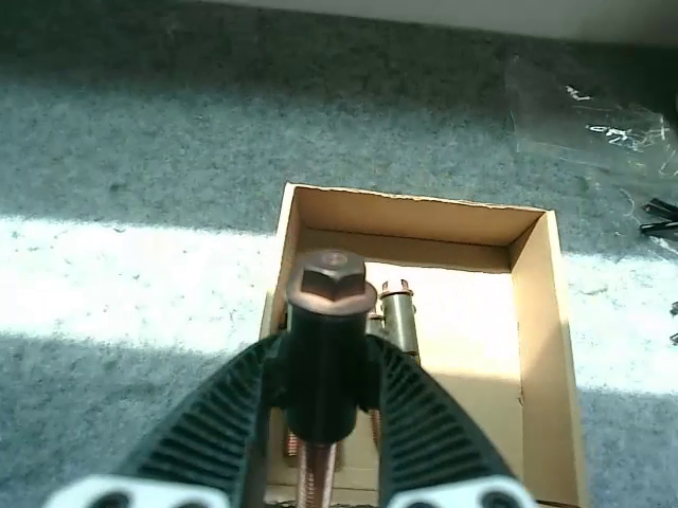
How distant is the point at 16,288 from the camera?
0.273 meters

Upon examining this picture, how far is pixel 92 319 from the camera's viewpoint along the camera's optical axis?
0.270m

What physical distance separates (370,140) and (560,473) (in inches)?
9.36

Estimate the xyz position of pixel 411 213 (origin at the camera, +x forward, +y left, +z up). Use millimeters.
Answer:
(282, -36, 24)

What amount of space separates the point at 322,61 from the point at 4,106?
0.743ft

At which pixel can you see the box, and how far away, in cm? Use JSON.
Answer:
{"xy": [535, 308], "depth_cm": 27.0}

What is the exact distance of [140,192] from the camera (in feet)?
1.012

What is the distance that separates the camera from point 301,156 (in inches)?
13.16

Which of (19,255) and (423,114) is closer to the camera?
(19,255)

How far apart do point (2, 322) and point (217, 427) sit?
0.244 meters

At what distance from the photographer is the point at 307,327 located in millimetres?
106

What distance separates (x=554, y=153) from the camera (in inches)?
14.00

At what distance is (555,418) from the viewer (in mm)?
237

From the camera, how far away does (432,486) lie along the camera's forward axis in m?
0.078

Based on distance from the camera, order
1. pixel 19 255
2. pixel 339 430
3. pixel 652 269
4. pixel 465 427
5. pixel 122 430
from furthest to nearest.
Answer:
pixel 652 269 → pixel 19 255 → pixel 122 430 → pixel 339 430 → pixel 465 427

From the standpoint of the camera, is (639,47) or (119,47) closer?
(119,47)

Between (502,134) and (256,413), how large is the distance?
321 millimetres

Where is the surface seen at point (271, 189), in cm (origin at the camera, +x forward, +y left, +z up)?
(32.0, 5.3, 4.3)

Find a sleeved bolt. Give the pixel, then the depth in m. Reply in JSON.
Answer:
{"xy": [327, 292], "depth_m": 0.106}
